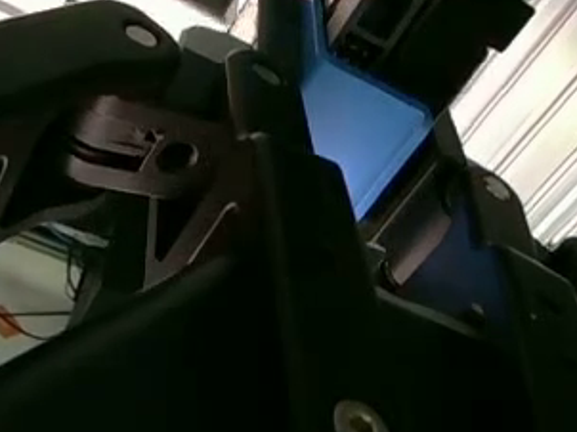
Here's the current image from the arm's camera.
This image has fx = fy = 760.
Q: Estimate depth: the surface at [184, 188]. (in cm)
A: It's 11.1 cm away.
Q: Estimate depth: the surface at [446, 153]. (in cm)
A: It's 13.2 cm away.
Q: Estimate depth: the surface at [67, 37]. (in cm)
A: It's 9.7 cm away.
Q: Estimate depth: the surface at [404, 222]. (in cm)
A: It's 13.3 cm away.
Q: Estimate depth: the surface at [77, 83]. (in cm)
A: It's 9.3 cm away.
